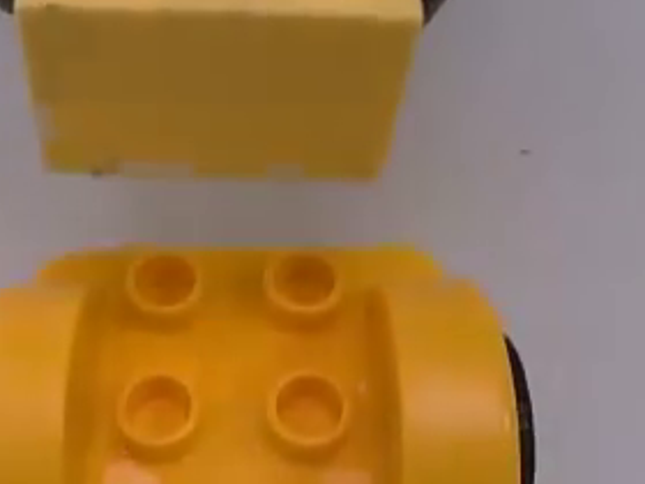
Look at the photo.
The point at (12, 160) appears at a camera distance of 144 millimetres.
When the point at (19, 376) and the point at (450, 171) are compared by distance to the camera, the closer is the point at (19, 376).
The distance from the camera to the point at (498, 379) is 89 millimetres.
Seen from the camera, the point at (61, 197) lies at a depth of 140 millimetres.
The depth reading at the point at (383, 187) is 145 millimetres.
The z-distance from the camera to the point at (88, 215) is 138 millimetres.
